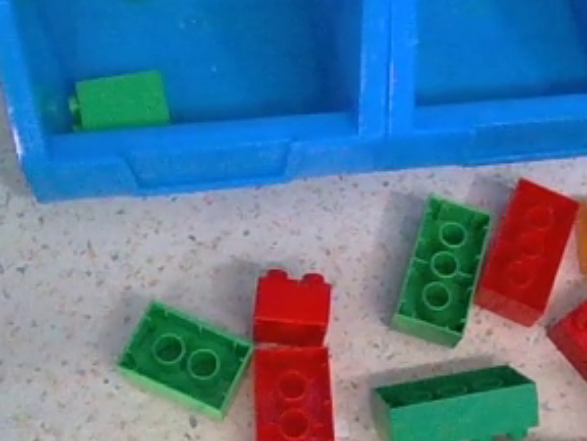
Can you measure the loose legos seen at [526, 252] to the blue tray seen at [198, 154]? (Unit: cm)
15.5
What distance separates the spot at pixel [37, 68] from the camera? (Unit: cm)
32.8
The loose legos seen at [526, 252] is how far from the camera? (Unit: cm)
36.0
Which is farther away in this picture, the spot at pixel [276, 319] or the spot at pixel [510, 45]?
spot at pixel [510, 45]
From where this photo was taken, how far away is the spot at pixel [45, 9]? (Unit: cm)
35.9
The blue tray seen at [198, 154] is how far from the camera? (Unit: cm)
33.8
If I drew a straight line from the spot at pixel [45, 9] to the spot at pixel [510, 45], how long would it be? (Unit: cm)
24.2
